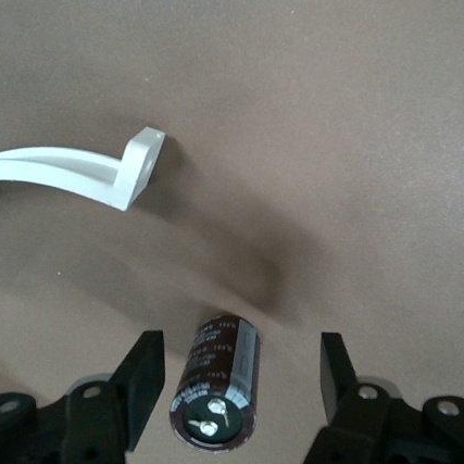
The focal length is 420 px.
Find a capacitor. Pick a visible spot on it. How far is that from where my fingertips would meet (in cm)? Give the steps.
Where the fingertips would meet: at (241, 367), depth ~ 16.4 cm
Capacitor: at (212, 409), depth ~ 14.0 cm
Ahead = object depth - fingertip depth = 14.0 - 16.4 = -2.4 cm
Right of the fingertips ~ -0.8 cm
Down from the fingertips ~ 0.5 cm
Total distance = sqrt(ahead**2 + right**2 + down**2) = sqrt((-2.4)**2 + (-0.8)**2 + 0.5**2) = 2.6 cm
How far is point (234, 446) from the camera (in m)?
0.14
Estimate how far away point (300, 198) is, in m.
0.17
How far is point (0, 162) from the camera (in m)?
0.14
